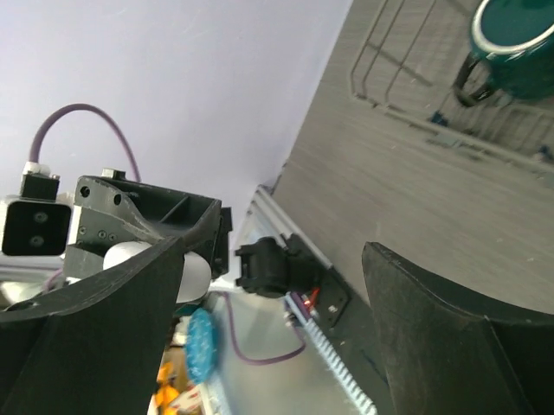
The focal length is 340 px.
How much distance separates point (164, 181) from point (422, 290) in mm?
713

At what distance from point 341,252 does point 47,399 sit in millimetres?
520

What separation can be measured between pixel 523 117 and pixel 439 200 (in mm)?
126

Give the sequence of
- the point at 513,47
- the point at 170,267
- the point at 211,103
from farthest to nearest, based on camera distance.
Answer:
1. the point at 211,103
2. the point at 513,47
3. the point at 170,267

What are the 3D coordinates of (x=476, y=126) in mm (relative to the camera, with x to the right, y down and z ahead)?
(235, -96, 399)

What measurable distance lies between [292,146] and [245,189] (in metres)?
0.154

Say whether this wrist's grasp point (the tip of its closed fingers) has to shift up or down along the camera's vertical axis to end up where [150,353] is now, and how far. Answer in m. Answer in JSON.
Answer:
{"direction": "down", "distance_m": 0.030}

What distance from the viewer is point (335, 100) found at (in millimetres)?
644

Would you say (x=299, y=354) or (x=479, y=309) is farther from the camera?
(x=299, y=354)

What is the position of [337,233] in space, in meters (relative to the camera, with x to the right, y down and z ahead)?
(0.100, 0.044, 0.578)

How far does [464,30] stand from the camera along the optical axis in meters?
0.437

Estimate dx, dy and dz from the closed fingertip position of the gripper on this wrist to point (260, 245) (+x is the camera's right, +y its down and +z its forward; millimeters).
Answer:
(-24, 42, 383)

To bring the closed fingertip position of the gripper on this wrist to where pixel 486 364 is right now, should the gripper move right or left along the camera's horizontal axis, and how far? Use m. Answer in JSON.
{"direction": "right", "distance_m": 0.041}

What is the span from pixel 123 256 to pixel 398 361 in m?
0.128

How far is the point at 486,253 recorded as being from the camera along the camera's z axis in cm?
36.9

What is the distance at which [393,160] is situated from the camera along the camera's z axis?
0.502 meters

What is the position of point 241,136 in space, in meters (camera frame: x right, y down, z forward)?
(-0.082, -0.159, 0.761)

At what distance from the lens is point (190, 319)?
1016 mm

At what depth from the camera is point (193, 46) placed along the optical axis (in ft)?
2.098

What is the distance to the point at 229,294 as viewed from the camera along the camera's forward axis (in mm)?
881

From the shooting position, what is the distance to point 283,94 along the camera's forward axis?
755 mm

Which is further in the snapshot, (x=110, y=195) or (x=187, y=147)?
(x=187, y=147)

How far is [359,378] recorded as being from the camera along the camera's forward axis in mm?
481

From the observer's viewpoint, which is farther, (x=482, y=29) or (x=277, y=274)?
(x=277, y=274)

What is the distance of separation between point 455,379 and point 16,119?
2.400 ft

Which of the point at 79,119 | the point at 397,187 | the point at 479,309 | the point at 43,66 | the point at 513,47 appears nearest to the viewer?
the point at 479,309

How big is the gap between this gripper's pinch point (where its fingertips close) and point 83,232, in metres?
0.168
